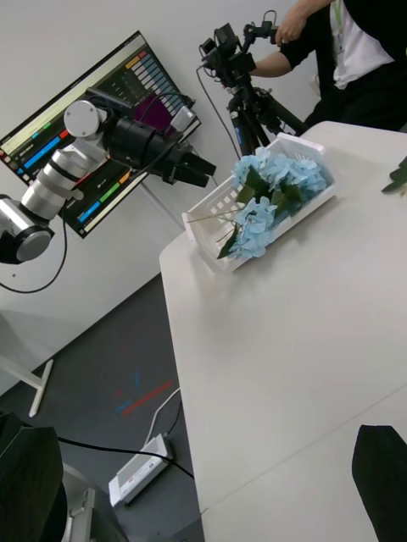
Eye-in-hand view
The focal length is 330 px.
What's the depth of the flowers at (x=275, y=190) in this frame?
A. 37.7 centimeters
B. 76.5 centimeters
B

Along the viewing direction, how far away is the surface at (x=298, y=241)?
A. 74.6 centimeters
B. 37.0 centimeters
A

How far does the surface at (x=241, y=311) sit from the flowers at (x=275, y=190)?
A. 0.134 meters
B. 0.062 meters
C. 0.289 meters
C

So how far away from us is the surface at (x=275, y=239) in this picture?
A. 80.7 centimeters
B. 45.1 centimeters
A

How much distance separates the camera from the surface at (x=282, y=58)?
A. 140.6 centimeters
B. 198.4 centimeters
A

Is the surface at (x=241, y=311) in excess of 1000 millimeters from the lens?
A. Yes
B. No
B

